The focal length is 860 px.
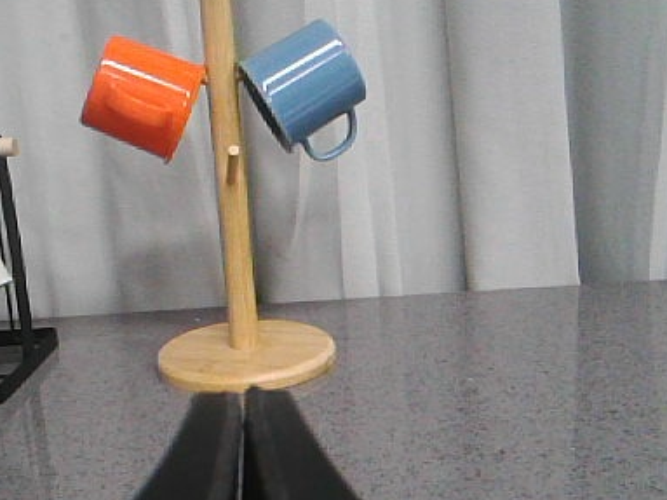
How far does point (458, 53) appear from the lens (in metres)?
0.72

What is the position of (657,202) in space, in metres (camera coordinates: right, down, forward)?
(0.262, -0.039, 0.741)

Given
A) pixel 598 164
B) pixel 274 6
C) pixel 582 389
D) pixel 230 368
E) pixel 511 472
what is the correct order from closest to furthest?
pixel 511 472, pixel 582 389, pixel 230 368, pixel 274 6, pixel 598 164

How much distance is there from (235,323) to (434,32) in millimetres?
295

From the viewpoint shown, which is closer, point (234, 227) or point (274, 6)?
point (234, 227)

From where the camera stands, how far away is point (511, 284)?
766 millimetres

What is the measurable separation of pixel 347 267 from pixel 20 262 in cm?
27.8

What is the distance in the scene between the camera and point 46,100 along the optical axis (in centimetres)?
72.2

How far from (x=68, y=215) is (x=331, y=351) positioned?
0.29 meters

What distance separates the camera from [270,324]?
675mm

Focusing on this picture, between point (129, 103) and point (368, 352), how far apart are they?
24.7 centimetres

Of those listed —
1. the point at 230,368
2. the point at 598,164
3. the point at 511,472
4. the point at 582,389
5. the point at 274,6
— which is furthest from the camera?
the point at 598,164

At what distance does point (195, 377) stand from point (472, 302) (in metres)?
0.27

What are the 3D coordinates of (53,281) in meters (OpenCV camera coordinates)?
(-0.257, 0.029, 0.767)

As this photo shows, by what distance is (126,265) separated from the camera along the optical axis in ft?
2.52

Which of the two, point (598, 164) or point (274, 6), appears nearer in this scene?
point (274, 6)

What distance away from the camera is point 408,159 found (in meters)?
0.75

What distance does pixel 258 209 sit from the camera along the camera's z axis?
750 millimetres

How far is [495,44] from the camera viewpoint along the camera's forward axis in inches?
27.91

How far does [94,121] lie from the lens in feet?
1.84

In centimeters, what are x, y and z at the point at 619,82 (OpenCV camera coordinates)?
(22.7, -13.4, 72.3)

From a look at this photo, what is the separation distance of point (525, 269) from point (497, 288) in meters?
0.03

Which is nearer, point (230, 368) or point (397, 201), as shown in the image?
point (230, 368)
